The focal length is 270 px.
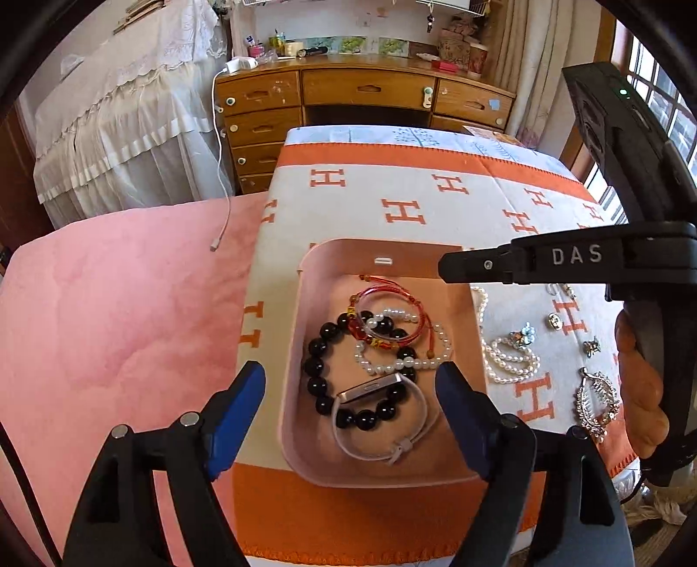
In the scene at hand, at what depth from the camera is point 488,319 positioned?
0.739 ft

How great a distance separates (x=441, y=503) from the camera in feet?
0.471

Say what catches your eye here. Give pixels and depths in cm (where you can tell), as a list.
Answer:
- pale strap [422,404]: 16.8 cm
- crystal earring [597,401]
- red cord bracelet [392,305]
- pink box [305,279]: 19.6 cm
- black bead bracelet [320,344]
- wooden desk [366,100]: 80.5 cm

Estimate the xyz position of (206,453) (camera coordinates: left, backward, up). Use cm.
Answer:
(4.2, -6.1, -4.6)

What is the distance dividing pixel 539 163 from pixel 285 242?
0.565 meters

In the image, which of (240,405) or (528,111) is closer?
(240,405)

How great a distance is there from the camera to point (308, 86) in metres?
0.755

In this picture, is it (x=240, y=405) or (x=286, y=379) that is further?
(x=286, y=379)

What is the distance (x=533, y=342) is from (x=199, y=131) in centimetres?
123.1

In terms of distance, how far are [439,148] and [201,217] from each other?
0.486m

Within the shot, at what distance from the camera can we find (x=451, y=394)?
92mm

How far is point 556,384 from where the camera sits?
186 millimetres

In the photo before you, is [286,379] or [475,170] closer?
[286,379]

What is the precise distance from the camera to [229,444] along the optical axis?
0.238 ft

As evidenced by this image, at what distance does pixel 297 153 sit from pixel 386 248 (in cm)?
27.6

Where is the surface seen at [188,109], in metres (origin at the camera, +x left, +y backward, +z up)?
(0.623, -0.725, 0.734)

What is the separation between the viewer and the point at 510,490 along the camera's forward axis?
0.044 m

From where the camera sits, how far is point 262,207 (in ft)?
1.636
